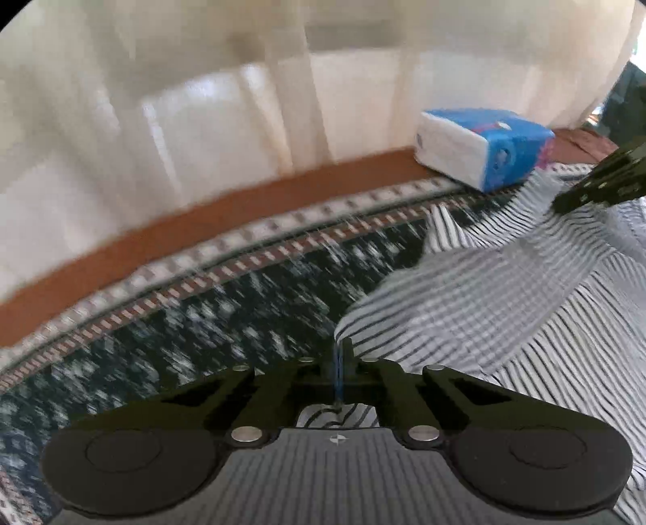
- Estimate how far from the lens the spot at column 172, row 179 is. (in centimeters) No need to be exact. Write numbers in words.
- Twenty-one centimetres
- Checking: how far is the spot at column 179, row 186 from my camera right now? (in centimeters) No need to be exact. Write numbers in words.
- Twenty-two centimetres
- Which one is more distant from the lens: the spot at column 198, row 267 or the spot at column 229, row 192?
- The spot at column 229, row 192
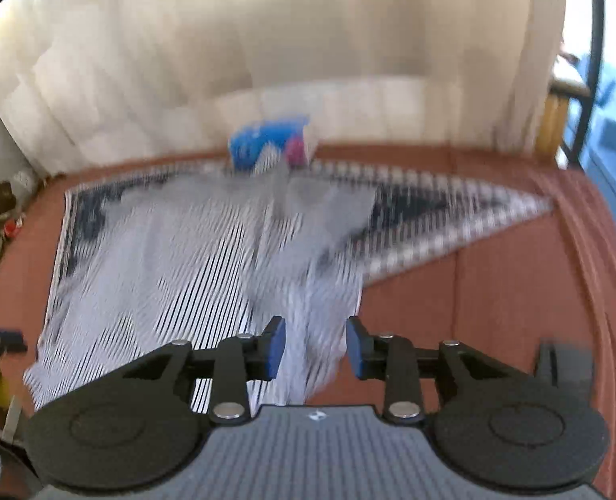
- Estimate how far from the lens the spot at column 300, row 136 is. (in centimeters) No need to be exact. Write numbers in words.
- Forty centimetres
- Checking: how far is the spot at column 350, row 169 from my camera right now? (in centimeters) No need to be exact. Write numbers in words.
- Forty-two centimetres
- Which one is more distant from the lens: the spot at column 120, row 72 or the spot at column 227, row 41?
- The spot at column 120, row 72
